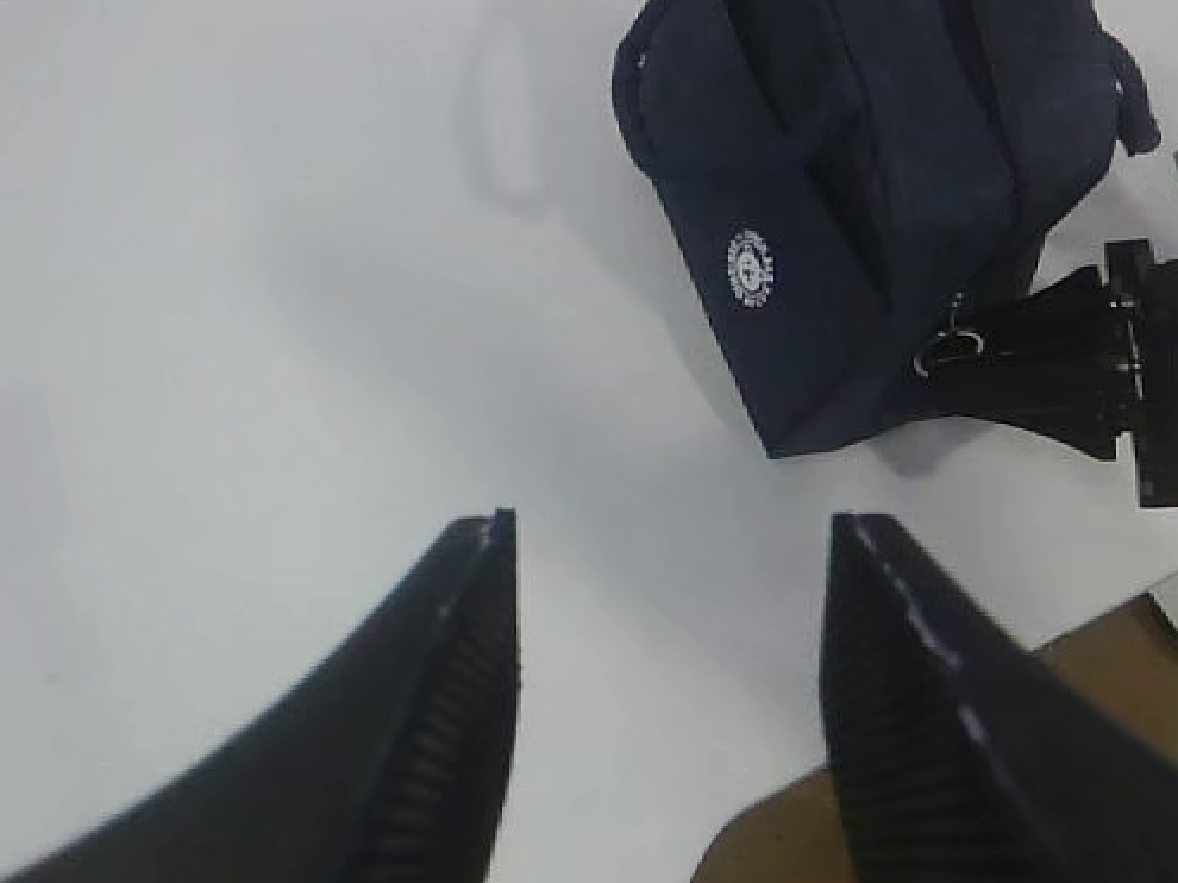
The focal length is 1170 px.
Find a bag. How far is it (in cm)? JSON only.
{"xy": [867, 165], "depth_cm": 43.6}
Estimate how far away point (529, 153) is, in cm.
65.4
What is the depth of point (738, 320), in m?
0.546
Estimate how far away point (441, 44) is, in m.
0.695
